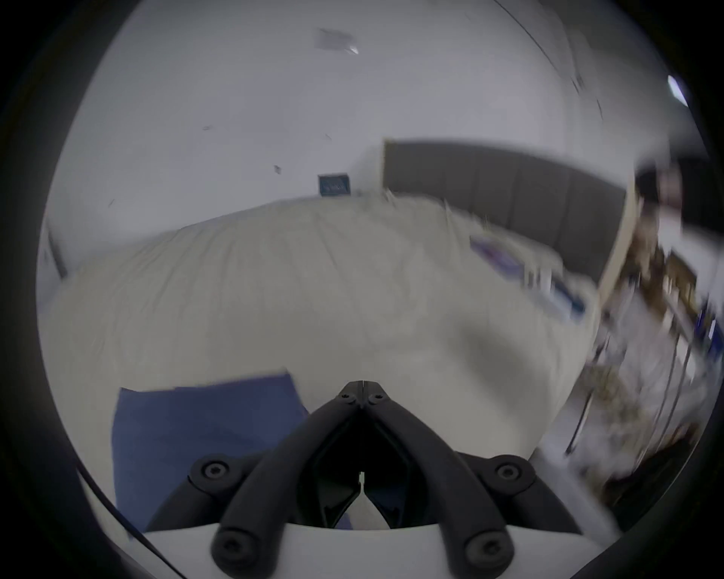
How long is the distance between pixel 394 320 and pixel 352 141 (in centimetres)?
111.6

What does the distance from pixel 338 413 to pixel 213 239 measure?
650mm

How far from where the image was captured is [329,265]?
41.6 cm

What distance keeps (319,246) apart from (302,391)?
0.351m

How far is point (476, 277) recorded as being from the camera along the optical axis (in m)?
0.416

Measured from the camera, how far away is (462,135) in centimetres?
124.8

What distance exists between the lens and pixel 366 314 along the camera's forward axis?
31.3cm

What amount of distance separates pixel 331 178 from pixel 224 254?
33.06 inches

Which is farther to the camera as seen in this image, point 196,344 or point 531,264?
point 531,264

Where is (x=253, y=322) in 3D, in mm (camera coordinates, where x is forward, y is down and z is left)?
(278, 46, 155)

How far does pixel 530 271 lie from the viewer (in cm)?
44.8

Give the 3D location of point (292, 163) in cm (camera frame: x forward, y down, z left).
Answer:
(93.5, -65.2, 35.8)

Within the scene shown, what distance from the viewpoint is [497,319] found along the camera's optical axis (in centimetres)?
31.5

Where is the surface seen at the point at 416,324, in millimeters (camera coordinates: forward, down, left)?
(303, 50, -79)

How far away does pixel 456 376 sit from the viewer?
232 millimetres

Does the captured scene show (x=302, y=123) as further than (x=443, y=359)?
Yes

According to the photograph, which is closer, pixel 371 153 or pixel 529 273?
pixel 529 273

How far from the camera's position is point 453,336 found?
0.932 ft

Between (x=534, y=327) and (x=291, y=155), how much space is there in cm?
117.7

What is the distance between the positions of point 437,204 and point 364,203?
0.299 metres

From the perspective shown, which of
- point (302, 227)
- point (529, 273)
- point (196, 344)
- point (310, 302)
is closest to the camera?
point (196, 344)

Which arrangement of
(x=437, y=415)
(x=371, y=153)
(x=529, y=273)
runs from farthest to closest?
(x=371, y=153)
(x=529, y=273)
(x=437, y=415)

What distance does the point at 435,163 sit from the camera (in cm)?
74.1
